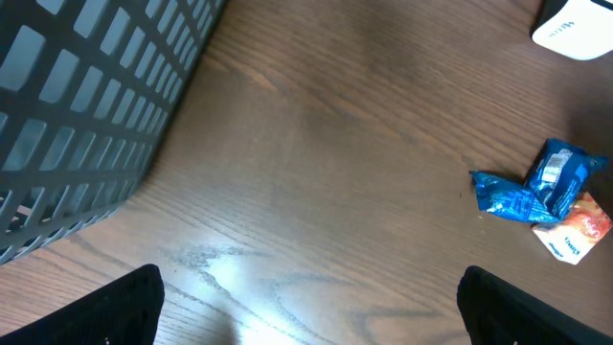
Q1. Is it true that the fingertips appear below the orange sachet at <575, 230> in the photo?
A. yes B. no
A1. A

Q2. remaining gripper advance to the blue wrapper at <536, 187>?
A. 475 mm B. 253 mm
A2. B

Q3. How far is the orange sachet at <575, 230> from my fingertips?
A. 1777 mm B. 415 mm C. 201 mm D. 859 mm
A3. B

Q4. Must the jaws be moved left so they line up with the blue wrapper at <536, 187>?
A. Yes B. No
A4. B

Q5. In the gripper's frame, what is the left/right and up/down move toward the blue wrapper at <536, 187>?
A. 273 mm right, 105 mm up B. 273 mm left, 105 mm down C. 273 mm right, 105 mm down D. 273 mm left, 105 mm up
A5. C

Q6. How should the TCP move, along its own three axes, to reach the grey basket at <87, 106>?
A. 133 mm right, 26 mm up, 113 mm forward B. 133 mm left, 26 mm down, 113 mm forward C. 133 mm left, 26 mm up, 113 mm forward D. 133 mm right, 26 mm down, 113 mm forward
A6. C

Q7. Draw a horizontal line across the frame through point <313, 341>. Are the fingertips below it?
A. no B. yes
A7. A

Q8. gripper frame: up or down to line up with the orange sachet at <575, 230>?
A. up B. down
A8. B

